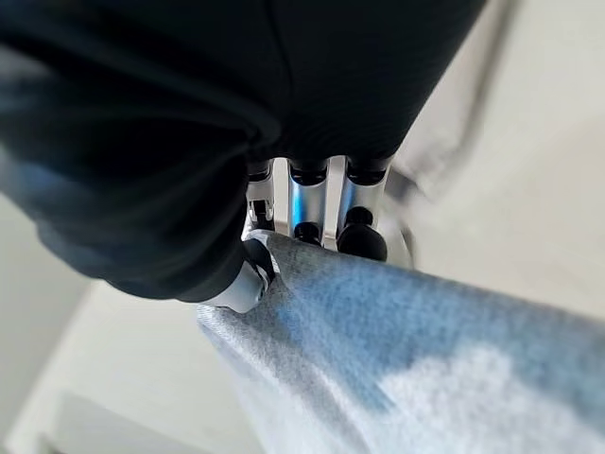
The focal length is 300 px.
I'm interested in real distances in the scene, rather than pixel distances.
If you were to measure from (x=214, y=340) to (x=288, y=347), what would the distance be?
0.04m

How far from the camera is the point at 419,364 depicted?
87 mm

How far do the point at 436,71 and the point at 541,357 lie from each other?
0.235 ft

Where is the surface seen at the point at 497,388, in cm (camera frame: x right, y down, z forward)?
(5.4, 3.8, 7.7)

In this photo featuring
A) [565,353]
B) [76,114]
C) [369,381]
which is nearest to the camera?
[76,114]

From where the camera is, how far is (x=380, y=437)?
0.307ft

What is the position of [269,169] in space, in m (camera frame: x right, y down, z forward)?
(-0.007, -0.028, 0.117)

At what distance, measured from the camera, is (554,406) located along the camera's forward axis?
0.07 meters

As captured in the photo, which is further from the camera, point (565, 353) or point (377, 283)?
point (377, 283)

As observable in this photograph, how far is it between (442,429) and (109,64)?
11.6 cm

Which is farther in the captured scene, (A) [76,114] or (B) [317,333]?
(B) [317,333]

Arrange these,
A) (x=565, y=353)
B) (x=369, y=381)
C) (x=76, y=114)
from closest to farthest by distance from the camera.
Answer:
(x=76, y=114)
(x=565, y=353)
(x=369, y=381)

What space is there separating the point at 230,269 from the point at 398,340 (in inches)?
2.22

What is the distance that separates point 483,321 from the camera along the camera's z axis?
8.5 cm

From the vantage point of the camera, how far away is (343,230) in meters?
0.13

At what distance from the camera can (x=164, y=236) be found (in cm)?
6.2

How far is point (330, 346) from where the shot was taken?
0.340ft

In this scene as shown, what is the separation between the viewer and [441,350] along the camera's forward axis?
0.09 m

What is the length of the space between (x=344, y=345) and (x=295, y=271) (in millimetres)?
31

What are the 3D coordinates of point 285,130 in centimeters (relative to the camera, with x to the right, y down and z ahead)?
(-0.1, -2.8, 7.4)

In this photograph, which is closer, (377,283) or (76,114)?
(76,114)

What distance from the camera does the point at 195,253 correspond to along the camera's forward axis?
0.07m

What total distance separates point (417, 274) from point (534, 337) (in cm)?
3.5
